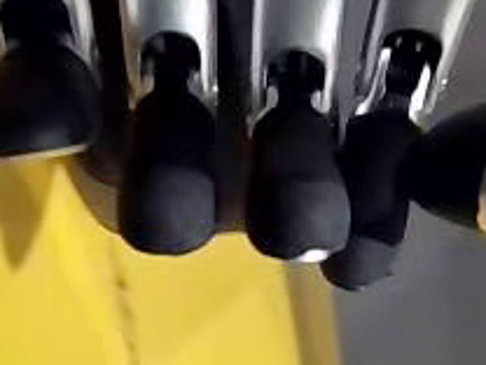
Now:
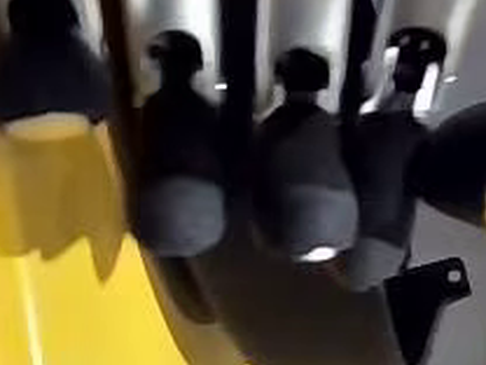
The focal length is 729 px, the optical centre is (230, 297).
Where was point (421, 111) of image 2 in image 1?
on the gripper
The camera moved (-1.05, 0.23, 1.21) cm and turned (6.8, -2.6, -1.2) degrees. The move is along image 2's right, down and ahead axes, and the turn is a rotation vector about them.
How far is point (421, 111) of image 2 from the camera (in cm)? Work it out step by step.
Same point in image 1: it moves with the camera, so can't triangulate
Depth by eye ≈ 11.0 cm
